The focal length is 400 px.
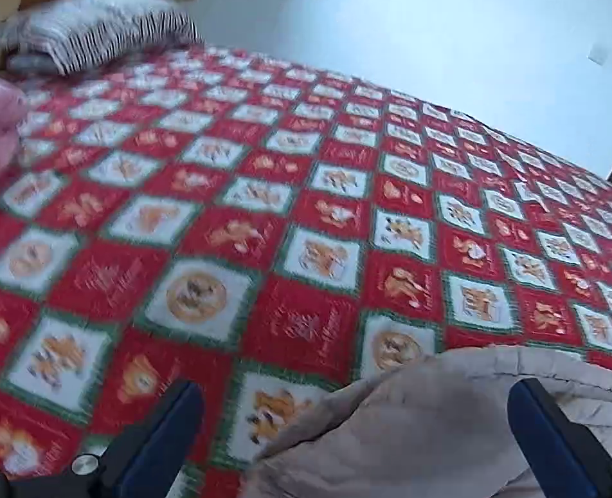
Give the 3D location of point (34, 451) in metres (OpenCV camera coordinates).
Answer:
(-0.195, 0.134, 0.201)

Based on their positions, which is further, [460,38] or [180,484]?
[460,38]

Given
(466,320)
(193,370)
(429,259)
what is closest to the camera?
(193,370)

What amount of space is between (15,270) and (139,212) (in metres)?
0.16

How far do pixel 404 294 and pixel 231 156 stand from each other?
32.0 centimetres

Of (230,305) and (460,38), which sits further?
(460,38)

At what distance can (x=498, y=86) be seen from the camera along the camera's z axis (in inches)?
66.67

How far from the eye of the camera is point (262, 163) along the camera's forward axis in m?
0.56

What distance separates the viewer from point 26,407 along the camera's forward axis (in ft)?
0.74

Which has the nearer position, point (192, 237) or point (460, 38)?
point (192, 237)

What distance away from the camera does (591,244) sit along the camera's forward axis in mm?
628

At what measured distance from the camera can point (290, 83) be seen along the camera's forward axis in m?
0.92

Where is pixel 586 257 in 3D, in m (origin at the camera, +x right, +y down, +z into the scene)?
(0.495, 0.008, 0.578)

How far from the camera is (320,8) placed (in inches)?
65.99

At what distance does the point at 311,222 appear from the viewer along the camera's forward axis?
46.6 cm

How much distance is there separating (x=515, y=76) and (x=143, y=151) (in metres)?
1.83

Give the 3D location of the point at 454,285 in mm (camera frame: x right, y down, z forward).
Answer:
(171, 41, 435)

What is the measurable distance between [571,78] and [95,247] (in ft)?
6.98

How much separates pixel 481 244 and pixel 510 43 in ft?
5.32

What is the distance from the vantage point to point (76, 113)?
0.60 meters

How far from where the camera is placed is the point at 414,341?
14.06 inches

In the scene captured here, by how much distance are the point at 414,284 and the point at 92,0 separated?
3.412 ft

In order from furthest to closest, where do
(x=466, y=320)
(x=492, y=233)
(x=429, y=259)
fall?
1. (x=492, y=233)
2. (x=429, y=259)
3. (x=466, y=320)
